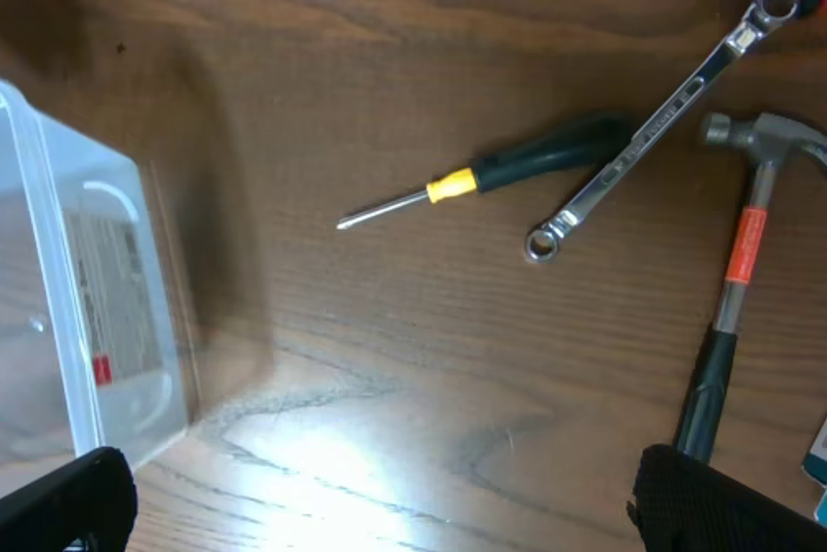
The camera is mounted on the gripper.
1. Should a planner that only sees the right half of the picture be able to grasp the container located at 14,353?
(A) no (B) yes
A
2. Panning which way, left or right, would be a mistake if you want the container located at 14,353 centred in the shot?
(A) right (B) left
A
